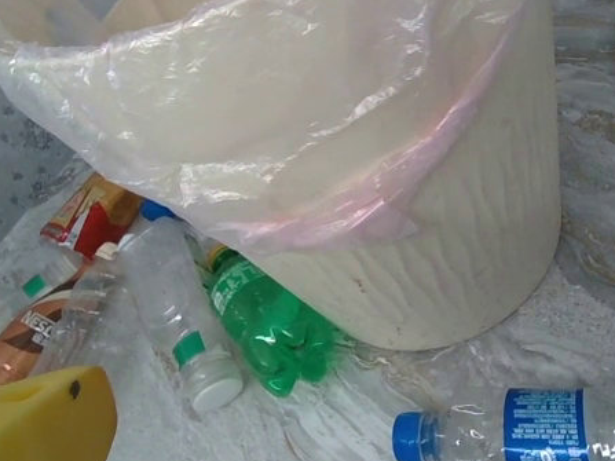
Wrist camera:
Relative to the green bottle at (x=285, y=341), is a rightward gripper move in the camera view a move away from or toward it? away from
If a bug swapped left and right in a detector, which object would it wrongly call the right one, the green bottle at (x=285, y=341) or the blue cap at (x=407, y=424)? the green bottle
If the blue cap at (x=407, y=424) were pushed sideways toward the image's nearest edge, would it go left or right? right
